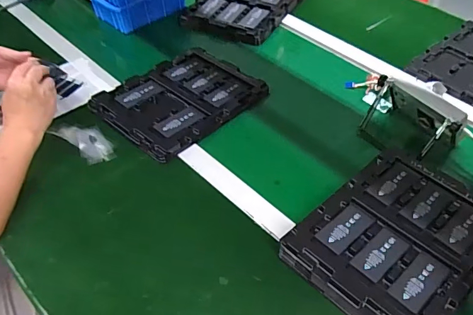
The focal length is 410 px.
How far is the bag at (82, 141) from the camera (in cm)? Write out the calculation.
Edge pixels: (48, 131), (114, 156)
True size ≈ 12.2 cm
Size in pixels = √((114 − 48)² + (156 − 131)²) = 71 px
Distance from the camera = focal length × true size / size in pixels = 410 × 12.2 / 71 = 70.5 cm
